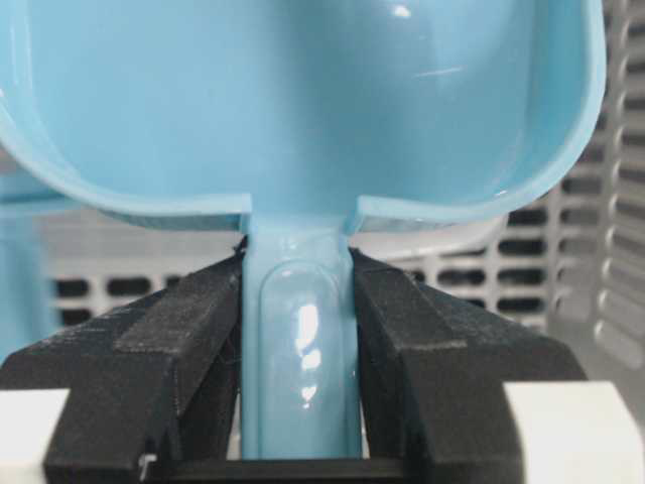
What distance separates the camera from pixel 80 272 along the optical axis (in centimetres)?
22.7

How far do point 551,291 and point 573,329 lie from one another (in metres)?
0.020

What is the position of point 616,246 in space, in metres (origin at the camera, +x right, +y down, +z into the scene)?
(0.131, 0.004, 0.275)

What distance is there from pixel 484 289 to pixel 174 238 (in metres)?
0.155

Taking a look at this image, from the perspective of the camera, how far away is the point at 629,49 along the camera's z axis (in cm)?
25.5

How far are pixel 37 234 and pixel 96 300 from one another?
0.031 m

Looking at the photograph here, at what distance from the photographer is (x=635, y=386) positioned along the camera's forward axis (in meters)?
0.259

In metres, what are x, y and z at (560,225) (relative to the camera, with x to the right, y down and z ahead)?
(0.117, -0.006, 0.299)

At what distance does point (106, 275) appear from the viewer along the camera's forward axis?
22.9cm

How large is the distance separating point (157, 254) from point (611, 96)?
0.196 metres

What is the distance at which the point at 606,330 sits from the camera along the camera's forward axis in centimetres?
28.1

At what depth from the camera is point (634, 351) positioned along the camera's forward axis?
262mm

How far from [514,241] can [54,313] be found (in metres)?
0.204

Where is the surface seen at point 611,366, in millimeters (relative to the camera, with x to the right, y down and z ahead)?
(129, 55, 275)

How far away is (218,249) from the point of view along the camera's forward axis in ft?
0.751

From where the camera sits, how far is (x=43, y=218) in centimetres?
21.9

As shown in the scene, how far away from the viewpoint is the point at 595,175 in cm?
28.3

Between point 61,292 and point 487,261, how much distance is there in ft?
0.616
